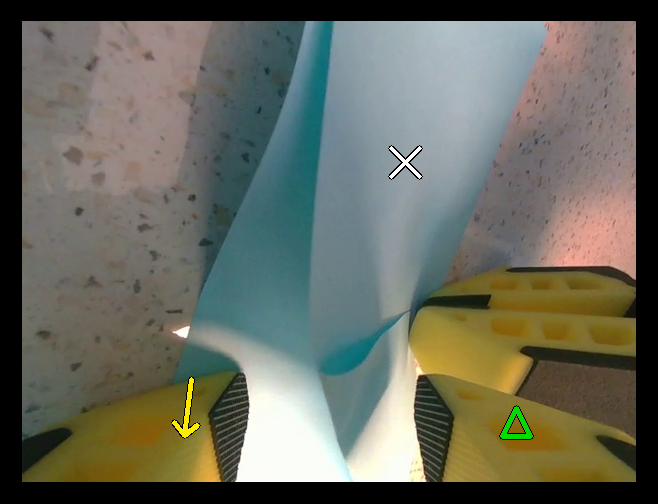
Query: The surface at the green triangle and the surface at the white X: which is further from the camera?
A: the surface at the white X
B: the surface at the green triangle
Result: A
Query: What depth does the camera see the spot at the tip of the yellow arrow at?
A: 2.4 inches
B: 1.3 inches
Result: A
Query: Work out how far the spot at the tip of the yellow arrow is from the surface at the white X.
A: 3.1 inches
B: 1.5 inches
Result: A
